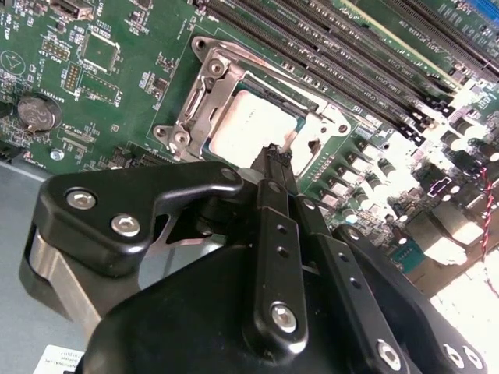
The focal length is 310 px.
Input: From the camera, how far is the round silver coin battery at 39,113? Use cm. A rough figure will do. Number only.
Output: 17
